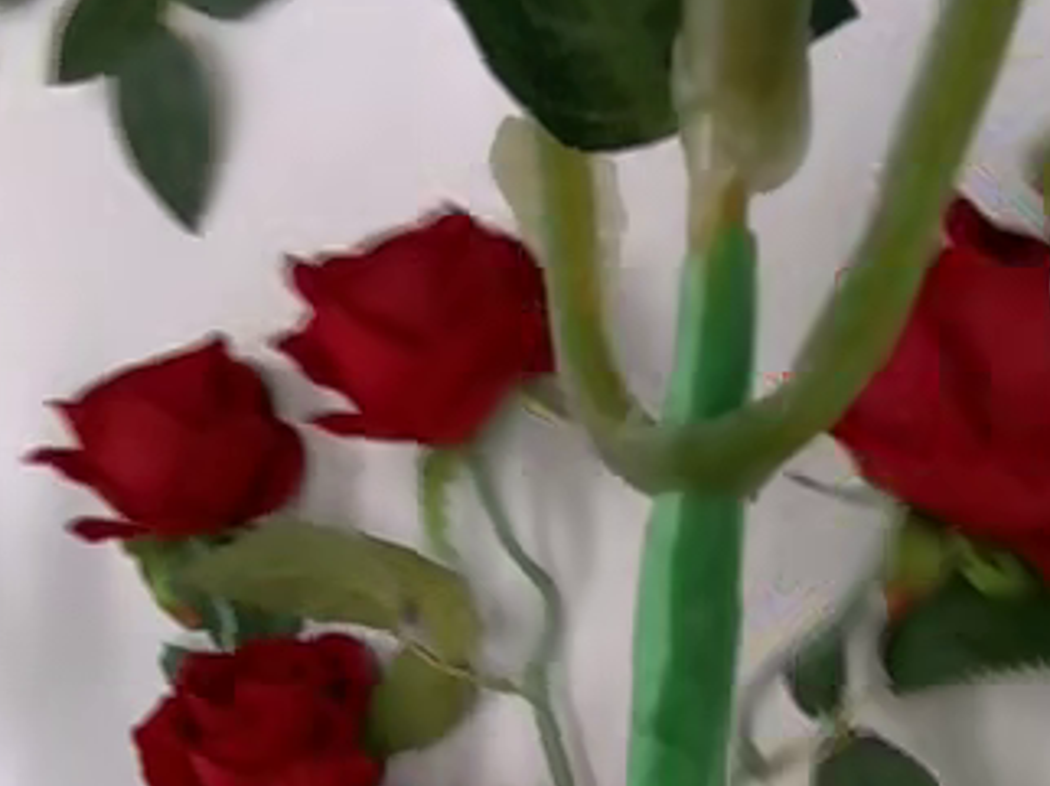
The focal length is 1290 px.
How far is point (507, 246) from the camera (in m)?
0.359
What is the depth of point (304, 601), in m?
0.432
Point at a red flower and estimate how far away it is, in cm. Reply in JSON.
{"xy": [435, 331], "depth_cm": 34.6}
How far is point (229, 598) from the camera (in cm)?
42.9
